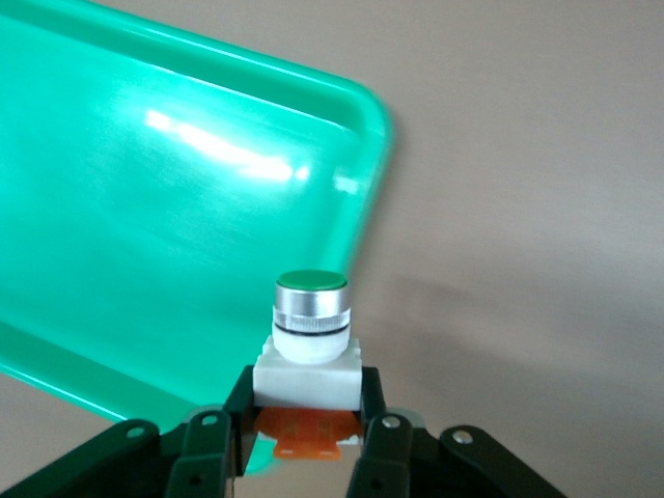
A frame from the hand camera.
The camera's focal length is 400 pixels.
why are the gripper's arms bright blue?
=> they're not blue, the gripper's arms are black.
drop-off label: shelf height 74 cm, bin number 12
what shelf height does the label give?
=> 74 cm
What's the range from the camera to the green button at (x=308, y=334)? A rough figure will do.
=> I'd say 134 millimeters.
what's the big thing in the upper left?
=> it's a shiny green plastic tray with a raised rim.
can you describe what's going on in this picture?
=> a black gripper with orange and white parts is at the bottom of the view, with a round silver-rimmed piece with a green top at its tips. a shiny green tray fills much of the left side. everything sits over a plain beige-grey surface.
